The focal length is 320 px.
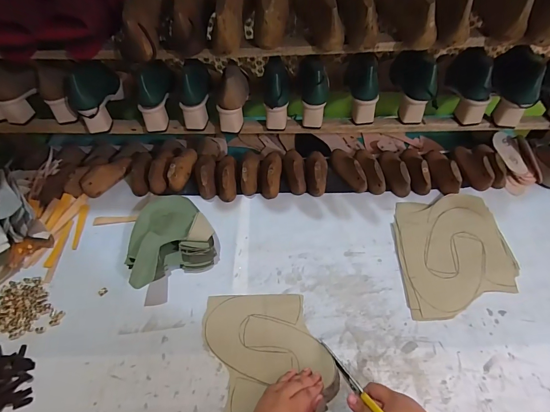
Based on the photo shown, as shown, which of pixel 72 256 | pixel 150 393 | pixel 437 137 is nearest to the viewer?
pixel 150 393

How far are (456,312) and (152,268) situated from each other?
1.877 ft

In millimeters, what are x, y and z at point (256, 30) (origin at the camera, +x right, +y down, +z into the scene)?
(-34, -316, 575)

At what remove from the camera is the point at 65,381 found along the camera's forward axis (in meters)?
0.55

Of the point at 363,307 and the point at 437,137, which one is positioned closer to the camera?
the point at 363,307

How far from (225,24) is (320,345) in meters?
0.58

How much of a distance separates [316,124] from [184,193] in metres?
0.36

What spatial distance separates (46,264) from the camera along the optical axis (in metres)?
0.69

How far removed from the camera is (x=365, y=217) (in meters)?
0.72

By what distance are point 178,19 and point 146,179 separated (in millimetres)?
367

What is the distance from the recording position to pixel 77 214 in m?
0.77

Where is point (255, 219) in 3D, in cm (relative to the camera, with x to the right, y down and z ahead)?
(-4.5, 3.0, 73.0)

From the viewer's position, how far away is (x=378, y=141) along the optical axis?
3.381ft

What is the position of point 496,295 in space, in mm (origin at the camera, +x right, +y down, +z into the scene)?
(412, 168, 595)

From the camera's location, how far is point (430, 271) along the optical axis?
2.054 ft

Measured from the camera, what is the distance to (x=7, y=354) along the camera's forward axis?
579 millimetres

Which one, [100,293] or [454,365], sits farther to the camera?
[100,293]

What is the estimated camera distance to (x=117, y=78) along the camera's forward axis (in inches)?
31.09

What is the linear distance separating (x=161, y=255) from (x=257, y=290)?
0.21m

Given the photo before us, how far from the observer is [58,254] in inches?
27.71

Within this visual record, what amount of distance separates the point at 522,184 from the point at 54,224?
42.33 inches

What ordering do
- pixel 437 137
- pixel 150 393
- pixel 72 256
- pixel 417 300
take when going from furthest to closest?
pixel 437 137, pixel 72 256, pixel 417 300, pixel 150 393
